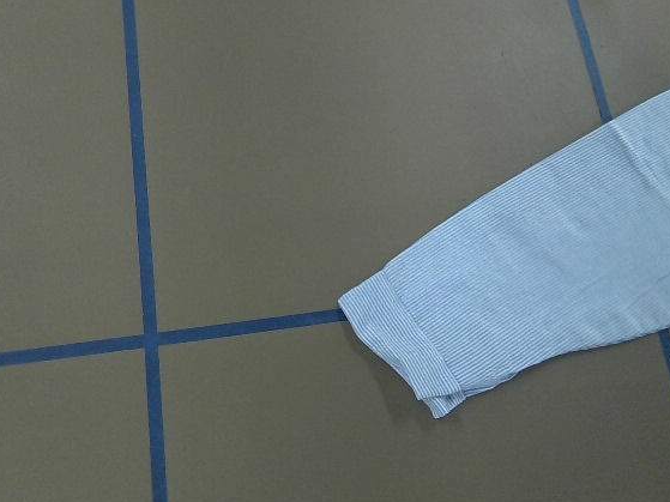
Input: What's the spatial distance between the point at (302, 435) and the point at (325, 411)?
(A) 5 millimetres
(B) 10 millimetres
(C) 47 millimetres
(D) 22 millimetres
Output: D
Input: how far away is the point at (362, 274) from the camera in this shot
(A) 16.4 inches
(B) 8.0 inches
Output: A
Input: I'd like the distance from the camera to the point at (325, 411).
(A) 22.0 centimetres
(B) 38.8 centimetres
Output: B
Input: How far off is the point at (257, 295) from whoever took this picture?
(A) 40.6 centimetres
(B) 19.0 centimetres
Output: A
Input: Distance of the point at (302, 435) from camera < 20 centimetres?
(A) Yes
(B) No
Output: B
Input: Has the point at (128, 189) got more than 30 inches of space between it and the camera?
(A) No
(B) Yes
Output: A
